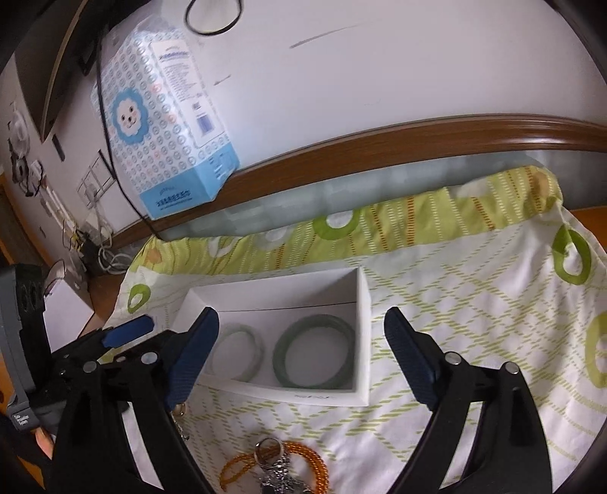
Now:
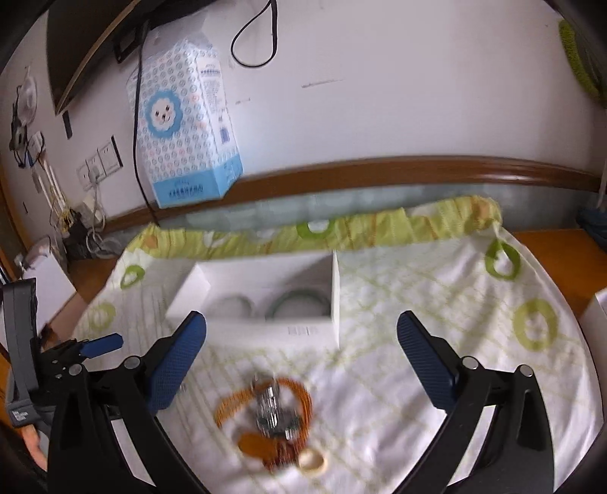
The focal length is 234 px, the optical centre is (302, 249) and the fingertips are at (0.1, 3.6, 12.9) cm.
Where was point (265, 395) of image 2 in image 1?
[271, 462]
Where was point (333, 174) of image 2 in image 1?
[349, 152]
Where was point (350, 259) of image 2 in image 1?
[384, 264]
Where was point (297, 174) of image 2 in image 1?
[304, 157]
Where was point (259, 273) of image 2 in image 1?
[267, 294]
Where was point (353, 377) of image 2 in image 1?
[385, 445]
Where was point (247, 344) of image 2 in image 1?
[253, 392]
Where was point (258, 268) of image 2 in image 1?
[266, 288]
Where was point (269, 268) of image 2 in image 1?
[279, 287]
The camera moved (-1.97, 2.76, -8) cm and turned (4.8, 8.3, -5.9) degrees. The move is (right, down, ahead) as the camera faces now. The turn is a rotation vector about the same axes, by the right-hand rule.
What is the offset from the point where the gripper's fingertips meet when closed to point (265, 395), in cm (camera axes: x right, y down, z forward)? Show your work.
In image 1: (271, 462)
Lens distortion: too large to triangulate
Depth by eye ≈ 17.7 cm
Right of the camera ≈ -3.3 cm
Down from the camera ≈ 13.0 cm
Offset = (right, down, depth) − fingertips = (-3.3, 13.0, 17.7) − (0.1, 3.6, 12.9) = (-3.4, 9.4, 4.8) cm
Between the fingers? no
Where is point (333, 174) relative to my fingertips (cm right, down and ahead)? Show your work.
In image 1: (349, 152)
Lens distortion: too large to triangulate
Depth by eye ≈ 33.2 cm
Right of the camera ≈ 4.6 cm
Down from the camera ≈ -11.0 cm
Offset = (right, down, depth) − fingertips = (4.6, -11.0, 33.2) − (0.1, 3.6, 12.9) = (4.5, -14.6, 20.3) cm
Between the fingers? no
